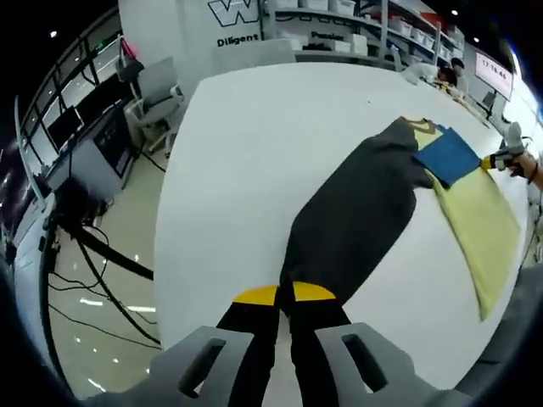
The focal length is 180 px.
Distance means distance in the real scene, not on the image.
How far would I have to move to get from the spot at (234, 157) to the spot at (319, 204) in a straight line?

15.6 centimeters

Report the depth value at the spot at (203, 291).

15.7 centimeters

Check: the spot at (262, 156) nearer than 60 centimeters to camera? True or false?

True

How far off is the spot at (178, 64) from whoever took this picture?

147.8 centimeters

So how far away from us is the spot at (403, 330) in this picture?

11.0 centimeters

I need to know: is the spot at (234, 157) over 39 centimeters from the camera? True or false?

False

